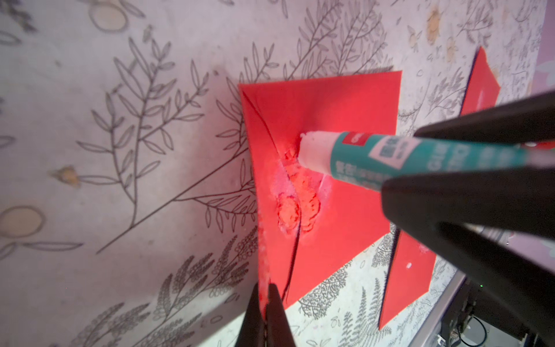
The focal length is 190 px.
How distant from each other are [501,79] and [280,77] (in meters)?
0.310

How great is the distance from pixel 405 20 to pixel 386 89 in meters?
0.040

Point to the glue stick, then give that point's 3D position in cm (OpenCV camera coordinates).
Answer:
[375,153], at (3.3, -0.8, 6.1)

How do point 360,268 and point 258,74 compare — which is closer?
point 258,74

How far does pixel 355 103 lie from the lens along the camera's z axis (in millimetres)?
103

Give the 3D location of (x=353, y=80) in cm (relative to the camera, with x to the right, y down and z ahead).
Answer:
(4.3, -4.8, 10.0)

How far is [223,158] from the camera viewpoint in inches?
2.88

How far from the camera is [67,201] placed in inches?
2.09

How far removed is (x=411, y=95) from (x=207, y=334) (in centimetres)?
18.0

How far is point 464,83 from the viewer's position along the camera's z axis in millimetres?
177

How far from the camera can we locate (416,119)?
0.476 feet

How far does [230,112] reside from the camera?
7.2 centimetres

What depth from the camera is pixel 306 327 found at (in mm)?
120

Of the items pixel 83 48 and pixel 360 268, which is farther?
pixel 360 268

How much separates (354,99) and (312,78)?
1.14 inches

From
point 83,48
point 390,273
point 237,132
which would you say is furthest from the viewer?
point 390,273

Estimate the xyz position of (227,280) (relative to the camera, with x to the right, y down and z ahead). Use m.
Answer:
(-0.018, 0.040, 0.083)

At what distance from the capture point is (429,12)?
12.8 cm
